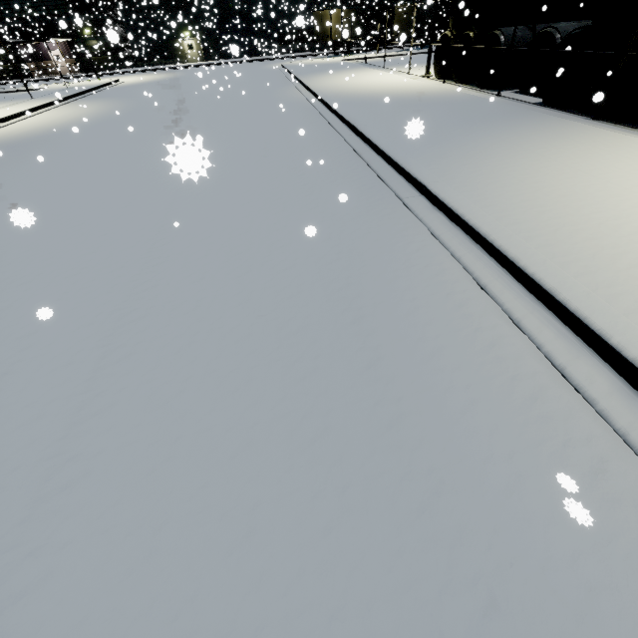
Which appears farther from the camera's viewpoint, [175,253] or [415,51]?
[415,51]

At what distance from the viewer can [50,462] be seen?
2.59 m

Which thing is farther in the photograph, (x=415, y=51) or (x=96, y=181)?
(x=415, y=51)

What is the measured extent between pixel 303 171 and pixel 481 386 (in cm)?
650

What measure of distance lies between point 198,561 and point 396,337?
248 cm

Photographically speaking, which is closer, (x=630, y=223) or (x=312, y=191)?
(x=630, y=223)

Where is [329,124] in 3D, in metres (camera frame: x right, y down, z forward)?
(0.37, -6.85, 11.22)

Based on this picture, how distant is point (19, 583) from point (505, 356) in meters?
4.07

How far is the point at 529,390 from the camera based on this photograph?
2.80m

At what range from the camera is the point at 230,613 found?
6.05ft

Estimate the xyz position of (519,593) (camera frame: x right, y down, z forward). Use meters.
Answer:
(1.15, 1.57, 1.82)

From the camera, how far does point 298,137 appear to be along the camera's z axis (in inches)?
399

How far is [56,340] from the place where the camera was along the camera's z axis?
3.68 meters

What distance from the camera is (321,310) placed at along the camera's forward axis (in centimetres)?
379

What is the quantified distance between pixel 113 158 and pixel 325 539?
1172 cm

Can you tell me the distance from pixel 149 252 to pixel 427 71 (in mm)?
20171

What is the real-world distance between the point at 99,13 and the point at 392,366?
5995cm

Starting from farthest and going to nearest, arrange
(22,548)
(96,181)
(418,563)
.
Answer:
(96,181) → (22,548) → (418,563)

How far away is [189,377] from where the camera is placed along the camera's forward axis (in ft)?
10.3

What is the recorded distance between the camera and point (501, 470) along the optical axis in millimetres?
2314

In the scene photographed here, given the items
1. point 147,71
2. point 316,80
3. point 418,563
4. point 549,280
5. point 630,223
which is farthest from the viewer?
point 147,71

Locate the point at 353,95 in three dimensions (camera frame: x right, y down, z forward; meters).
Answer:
(1.51, -9.80, 13.97)

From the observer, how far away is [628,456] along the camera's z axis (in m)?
2.35
